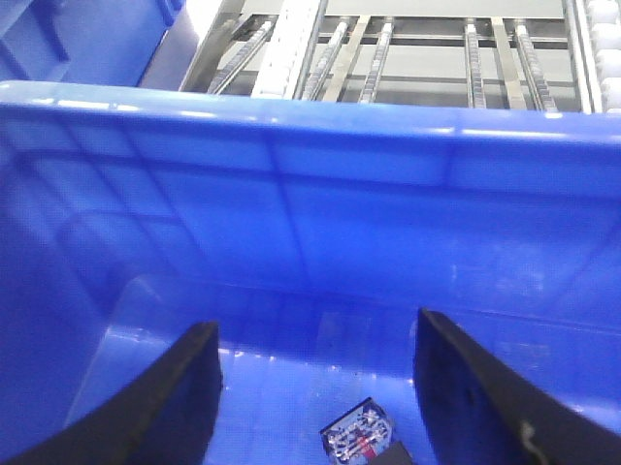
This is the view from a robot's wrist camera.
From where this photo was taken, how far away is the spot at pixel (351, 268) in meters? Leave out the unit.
0.269
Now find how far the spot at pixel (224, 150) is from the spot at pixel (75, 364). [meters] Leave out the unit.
0.181
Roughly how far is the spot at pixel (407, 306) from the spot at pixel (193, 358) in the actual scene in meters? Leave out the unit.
0.222
